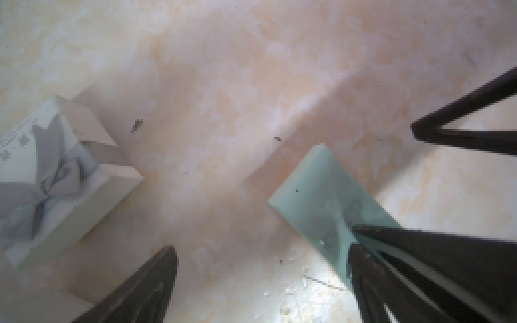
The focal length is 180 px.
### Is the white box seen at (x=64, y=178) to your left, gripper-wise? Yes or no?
yes

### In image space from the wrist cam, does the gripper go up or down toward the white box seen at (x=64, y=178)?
up

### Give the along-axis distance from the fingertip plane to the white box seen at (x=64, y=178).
approximately 2.9 cm

